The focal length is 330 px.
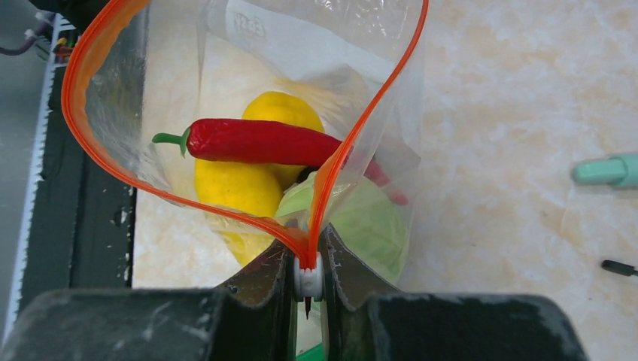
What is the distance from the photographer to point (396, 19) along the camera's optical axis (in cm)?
40.4

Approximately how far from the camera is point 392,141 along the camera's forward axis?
362mm

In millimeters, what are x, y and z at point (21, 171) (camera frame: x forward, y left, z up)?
(384, 356, 13)

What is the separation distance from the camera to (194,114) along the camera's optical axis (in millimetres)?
393

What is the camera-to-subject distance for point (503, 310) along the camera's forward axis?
3.3cm

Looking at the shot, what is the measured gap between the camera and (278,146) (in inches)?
8.84

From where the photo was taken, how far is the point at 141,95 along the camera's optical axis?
406 mm

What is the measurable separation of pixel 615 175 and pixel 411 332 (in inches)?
15.58

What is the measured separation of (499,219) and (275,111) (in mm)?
252

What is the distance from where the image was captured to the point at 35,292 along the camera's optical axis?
34.4cm

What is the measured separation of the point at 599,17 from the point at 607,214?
24.1 cm

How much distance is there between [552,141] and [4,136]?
64.6cm

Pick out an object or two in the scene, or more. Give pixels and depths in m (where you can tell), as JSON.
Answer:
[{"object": "zipper", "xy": [70, 86]}, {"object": "white slider", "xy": [308, 275], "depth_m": 0.103}, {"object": "red chili", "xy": [263, 141], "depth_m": 0.219}, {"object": "green leafy ball", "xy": [368, 222]}]

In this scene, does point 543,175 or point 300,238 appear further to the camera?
point 543,175

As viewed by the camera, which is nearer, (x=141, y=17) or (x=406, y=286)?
(x=406, y=286)

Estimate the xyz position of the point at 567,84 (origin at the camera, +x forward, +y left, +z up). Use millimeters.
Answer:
(366, -283, 112)

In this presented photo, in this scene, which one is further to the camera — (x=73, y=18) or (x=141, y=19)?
(x=141, y=19)

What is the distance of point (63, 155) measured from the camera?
1.260 ft
